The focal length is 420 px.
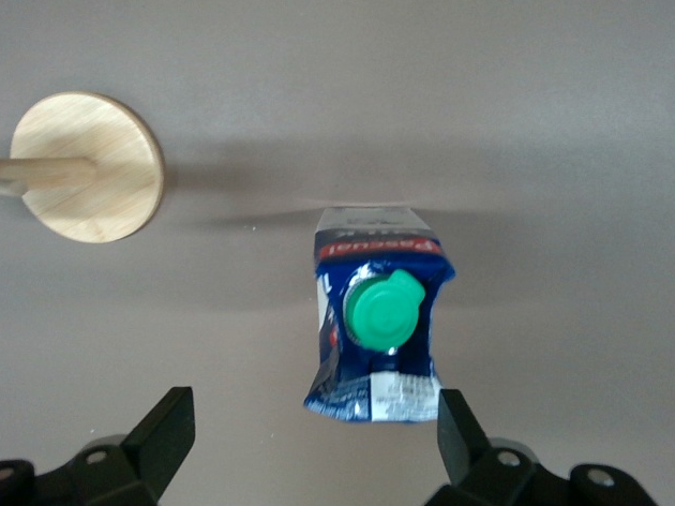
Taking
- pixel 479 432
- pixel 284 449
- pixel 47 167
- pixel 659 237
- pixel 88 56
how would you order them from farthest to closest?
1. pixel 284 449
2. pixel 659 237
3. pixel 88 56
4. pixel 47 167
5. pixel 479 432

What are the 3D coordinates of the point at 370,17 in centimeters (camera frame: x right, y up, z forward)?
(2.6, 18.6, 32.7)

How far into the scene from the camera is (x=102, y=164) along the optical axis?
1.141 ft

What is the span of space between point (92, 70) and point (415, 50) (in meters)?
0.262

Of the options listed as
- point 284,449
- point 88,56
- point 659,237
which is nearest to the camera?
point 88,56

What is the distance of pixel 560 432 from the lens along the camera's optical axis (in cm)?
41.6

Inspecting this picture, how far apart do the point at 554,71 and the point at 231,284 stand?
32.9 cm

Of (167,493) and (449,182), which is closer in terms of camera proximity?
(449,182)

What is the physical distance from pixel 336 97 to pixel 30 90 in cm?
25.2

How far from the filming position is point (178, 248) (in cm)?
37.4

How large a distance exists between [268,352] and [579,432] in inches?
12.80

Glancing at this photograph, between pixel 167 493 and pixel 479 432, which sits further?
pixel 167 493

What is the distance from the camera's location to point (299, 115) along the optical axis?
1.134 ft

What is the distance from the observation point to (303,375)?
404 mm

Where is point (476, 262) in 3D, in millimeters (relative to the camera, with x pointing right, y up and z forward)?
(126, -8, 374)

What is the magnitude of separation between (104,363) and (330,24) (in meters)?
0.372

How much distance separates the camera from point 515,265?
0.374 meters

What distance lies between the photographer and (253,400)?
41.1 cm

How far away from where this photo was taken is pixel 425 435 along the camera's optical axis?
16.51 inches

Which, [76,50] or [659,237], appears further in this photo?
[659,237]

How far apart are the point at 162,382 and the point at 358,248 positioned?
12.08 inches

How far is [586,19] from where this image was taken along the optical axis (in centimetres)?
32.5

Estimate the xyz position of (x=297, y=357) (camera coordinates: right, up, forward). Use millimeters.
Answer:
(-39, -101, 400)
